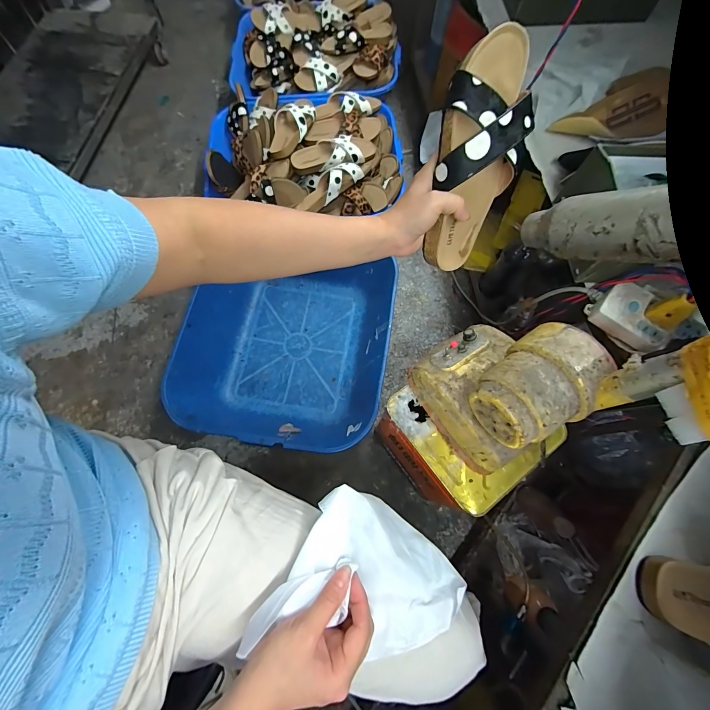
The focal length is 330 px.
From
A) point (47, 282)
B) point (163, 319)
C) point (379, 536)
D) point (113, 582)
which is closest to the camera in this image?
point (47, 282)

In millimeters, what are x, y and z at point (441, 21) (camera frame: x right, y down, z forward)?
(287, -1110, 1091)

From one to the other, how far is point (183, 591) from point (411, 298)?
3.018 ft

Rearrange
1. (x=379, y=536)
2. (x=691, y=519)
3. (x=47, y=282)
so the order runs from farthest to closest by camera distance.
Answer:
(x=691, y=519) > (x=379, y=536) > (x=47, y=282)

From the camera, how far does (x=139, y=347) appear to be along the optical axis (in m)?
0.995

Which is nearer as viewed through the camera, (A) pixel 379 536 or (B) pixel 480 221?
(A) pixel 379 536

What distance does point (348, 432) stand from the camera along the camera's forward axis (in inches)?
31.40

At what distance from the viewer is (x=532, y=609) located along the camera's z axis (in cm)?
63.8

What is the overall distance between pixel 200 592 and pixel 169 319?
35.04 inches

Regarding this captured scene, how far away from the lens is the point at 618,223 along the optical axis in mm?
260

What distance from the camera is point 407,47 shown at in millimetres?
1381

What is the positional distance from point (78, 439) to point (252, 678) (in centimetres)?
26.6

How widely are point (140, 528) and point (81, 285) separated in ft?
0.763

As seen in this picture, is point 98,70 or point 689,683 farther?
point 98,70

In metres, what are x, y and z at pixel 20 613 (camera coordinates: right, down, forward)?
(-0.171, 0.132, 0.167)

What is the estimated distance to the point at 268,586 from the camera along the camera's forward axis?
0.333 m

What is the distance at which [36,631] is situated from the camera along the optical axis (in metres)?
0.179

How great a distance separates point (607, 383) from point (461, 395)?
0.601 ft

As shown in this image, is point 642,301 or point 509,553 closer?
point 642,301

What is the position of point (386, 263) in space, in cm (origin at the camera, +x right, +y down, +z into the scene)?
(9.0, -25.7, 92.5)

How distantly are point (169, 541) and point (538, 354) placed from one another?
477 millimetres

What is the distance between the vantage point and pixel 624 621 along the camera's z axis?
37.3cm

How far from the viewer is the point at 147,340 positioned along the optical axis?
100.3 cm
